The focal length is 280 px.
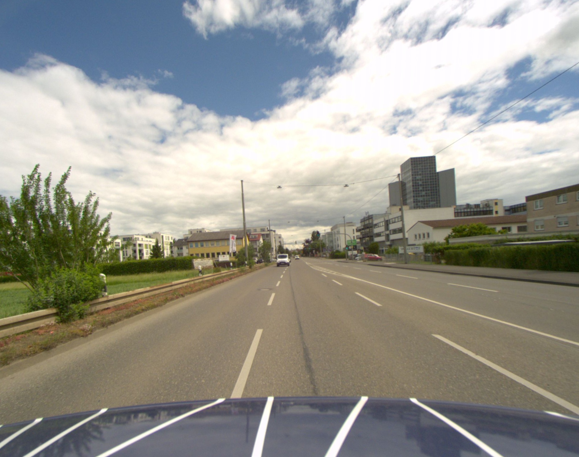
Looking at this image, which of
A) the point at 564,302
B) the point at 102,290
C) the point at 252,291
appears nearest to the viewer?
the point at 102,290

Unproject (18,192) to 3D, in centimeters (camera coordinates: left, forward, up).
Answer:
(620, 604, 82)

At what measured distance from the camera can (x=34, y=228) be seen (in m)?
6.09

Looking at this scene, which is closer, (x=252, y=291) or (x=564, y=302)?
(x=564, y=302)

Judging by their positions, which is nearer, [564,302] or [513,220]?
[564,302]

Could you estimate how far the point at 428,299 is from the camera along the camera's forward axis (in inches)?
378

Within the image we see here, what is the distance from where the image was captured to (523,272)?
54.2ft

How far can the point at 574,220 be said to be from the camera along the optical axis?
36983 mm

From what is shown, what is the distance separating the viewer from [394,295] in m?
10.6

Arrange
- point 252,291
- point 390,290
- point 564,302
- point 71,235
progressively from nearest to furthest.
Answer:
point 71,235
point 564,302
point 390,290
point 252,291

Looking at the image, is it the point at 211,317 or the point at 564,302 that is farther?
the point at 564,302

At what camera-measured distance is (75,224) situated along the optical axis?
20.7 ft

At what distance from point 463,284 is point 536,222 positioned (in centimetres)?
3876

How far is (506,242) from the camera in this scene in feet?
89.7

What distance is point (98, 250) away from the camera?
7.00 metres

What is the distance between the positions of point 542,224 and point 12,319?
2199 inches

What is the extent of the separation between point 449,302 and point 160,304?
931 centimetres

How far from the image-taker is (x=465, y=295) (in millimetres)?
10489

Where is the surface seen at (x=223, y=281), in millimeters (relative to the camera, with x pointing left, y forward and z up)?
(4024, 16166, -3222)

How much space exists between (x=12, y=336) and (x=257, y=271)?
27.1m

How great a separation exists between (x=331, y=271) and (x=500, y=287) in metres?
14.3

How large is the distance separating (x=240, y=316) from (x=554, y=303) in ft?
30.7

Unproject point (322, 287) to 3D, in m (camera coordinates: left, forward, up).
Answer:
(-1.61, 14.01, -3.05)
